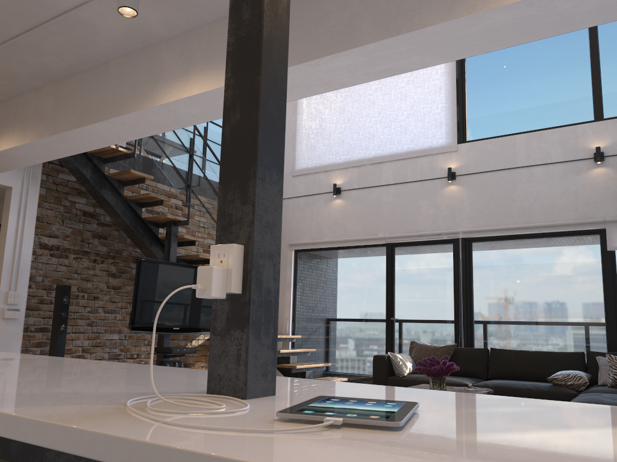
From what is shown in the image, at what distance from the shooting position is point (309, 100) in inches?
334

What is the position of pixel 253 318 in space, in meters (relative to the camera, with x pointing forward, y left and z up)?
(1.04, 0.11, -0.15)

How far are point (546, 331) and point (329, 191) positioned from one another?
11.6ft

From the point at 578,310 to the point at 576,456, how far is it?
612cm

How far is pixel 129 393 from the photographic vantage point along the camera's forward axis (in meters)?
1.04

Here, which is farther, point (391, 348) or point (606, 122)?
point (391, 348)

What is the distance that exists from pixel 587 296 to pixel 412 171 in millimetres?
2672

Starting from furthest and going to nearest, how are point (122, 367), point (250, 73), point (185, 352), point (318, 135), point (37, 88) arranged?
point (318, 135) > point (185, 352) > point (37, 88) > point (122, 367) > point (250, 73)

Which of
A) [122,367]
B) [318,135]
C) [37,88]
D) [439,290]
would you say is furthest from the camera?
[318,135]

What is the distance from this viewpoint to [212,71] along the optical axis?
317 cm

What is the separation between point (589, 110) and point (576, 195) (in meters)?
1.04

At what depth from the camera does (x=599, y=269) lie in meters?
5.99

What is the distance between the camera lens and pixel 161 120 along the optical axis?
3.64 m

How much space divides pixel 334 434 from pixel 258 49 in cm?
79

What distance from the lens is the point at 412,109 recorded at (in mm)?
7465

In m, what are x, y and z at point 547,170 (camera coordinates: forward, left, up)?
(6.38, -2.85, 0.82)

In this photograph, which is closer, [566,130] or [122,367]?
[122,367]

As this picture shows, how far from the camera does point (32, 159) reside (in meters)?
4.60

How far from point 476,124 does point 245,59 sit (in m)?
6.42

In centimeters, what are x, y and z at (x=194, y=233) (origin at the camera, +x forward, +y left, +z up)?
(744, 158, 8)

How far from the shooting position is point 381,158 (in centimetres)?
761

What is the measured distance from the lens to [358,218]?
7.67 meters
